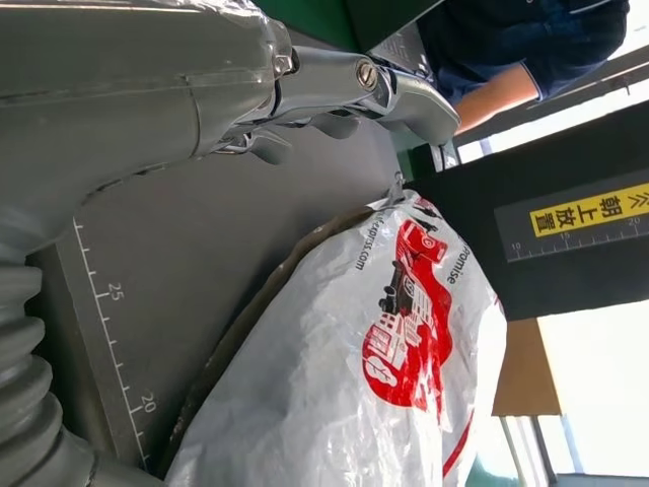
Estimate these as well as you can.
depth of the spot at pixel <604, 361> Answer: approximately 2645 mm
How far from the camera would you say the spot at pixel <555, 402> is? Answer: approximately 444 mm
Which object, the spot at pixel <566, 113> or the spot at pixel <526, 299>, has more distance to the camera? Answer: the spot at pixel <566, 113>
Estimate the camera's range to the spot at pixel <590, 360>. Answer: approximately 2693 mm
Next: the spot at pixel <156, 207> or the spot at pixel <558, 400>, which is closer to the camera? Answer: the spot at pixel <156, 207>
